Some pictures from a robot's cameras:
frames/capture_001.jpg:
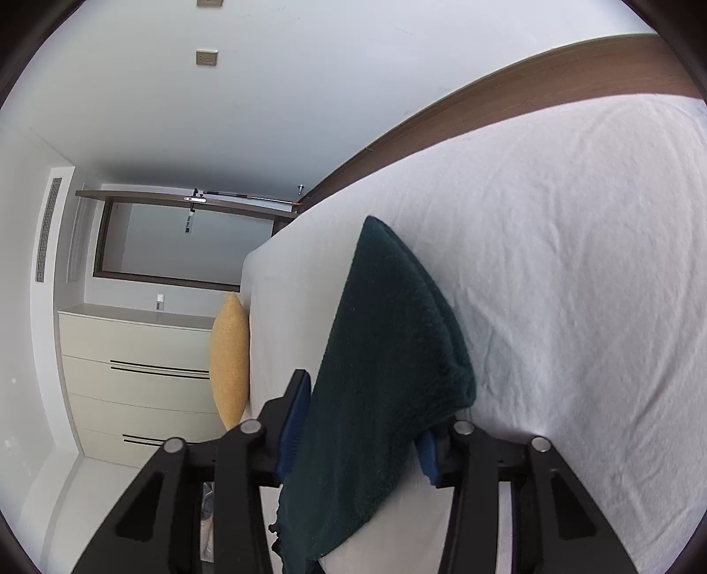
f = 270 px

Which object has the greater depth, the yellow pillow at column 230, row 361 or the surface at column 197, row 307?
In terms of distance to the camera, between the yellow pillow at column 230, row 361 and the surface at column 197, row 307 the larger belongs to the surface at column 197, row 307.
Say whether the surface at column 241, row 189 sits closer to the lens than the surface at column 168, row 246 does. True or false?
True.
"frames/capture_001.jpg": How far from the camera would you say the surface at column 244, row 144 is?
From where the picture was taken, the surface at column 244, row 144 is about 1.58 m away.
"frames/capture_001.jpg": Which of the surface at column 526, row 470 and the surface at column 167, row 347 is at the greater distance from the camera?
From the camera's viewpoint, the farther of the surface at column 526, row 470 and the surface at column 167, row 347 is the surface at column 167, row 347.
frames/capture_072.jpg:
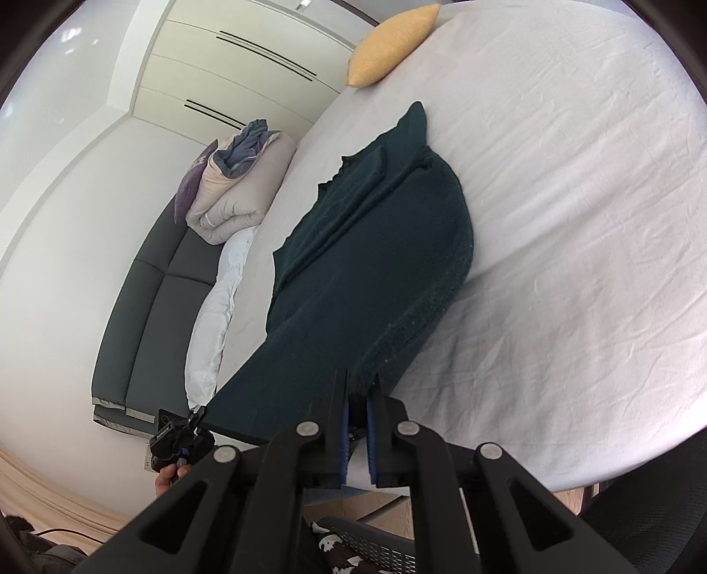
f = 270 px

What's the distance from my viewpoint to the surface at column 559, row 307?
The surface at column 559, row 307 is at a depth of 0.14 m.
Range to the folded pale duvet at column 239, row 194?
The folded pale duvet at column 239, row 194 sits 1.24 m from the camera.
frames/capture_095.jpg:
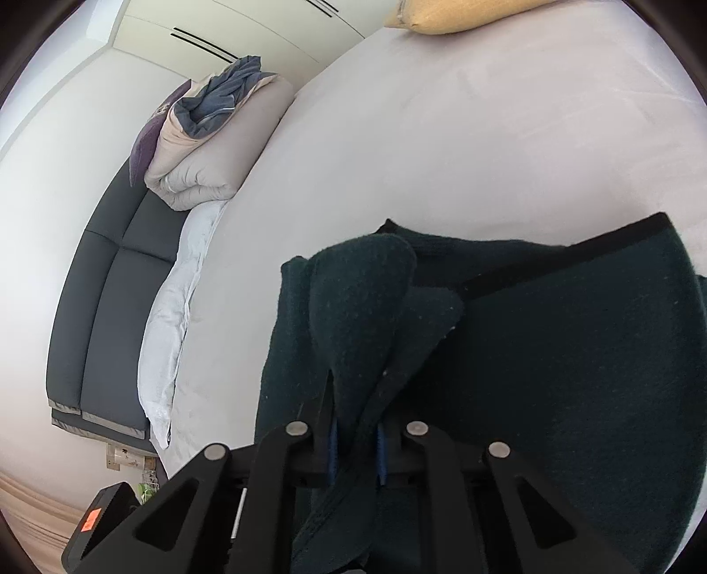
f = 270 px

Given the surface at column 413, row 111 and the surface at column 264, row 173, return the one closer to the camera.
Looking at the surface at column 413, row 111 and the surface at column 264, row 173, the camera sits closer to the surface at column 413, row 111.
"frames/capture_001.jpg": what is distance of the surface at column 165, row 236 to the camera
The camera depth at the surface at column 165, row 236 is 3.02 m.
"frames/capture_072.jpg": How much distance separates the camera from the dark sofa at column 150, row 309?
The range from the camera to the dark sofa at column 150, row 309 is 1.29 m.
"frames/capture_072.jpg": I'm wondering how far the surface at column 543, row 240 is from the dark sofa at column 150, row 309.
The Euclidean distance from the dark sofa at column 150, row 309 to the surface at column 543, row 240 measures 1.77 m.
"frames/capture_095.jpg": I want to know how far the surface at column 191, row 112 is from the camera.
Measured from the camera, the surface at column 191, row 112 is 0.67 m away.
